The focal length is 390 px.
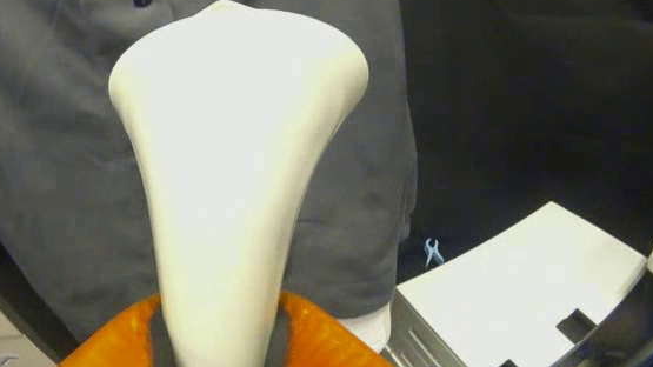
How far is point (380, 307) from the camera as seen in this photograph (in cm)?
42.4

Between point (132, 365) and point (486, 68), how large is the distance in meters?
1.216

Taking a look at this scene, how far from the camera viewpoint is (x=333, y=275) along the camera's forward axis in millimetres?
384

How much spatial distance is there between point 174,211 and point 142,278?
0.239 meters

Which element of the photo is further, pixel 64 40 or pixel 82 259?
pixel 82 259

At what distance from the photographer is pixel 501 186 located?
4.098 ft

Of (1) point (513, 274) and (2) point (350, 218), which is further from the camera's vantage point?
(1) point (513, 274)

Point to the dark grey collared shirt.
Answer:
(113, 53)

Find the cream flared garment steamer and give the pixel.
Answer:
[231,171]

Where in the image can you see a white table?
(525, 288)

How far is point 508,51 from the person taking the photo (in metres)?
1.021

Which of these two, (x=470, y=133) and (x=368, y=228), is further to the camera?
(x=470, y=133)

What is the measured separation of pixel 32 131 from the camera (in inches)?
8.99

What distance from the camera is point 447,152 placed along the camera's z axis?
1.236m

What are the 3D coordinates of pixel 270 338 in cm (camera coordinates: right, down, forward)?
(-1.4, 5.5, 11.0)

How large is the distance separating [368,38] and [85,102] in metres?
0.242

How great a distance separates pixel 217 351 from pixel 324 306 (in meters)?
0.313

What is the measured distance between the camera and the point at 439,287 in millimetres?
806

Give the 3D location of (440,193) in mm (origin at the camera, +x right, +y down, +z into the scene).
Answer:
(403, 48, 1313)

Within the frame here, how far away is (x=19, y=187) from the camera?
0.752ft
